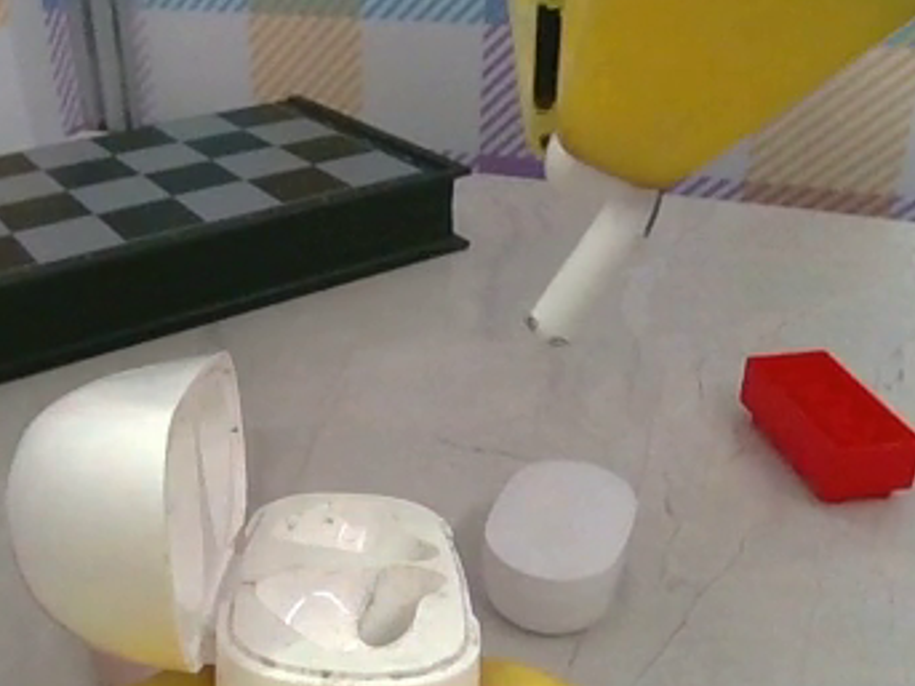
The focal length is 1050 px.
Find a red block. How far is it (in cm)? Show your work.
Position in the image: (849, 447)
Edges: (761, 359), (892, 489)
Apparent size = √((892 − 761)² + (489 − 359)²) = 185 px
Real size ≈ 6.5 cm
Depth = focal length × real size / apparent size = 1050 × 6.5 / 185 = 36.9 cm
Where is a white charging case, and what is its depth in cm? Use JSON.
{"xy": [329, 607], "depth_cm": 7.9}
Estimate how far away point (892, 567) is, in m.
0.320
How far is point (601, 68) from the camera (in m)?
0.111
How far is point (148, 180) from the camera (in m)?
0.535
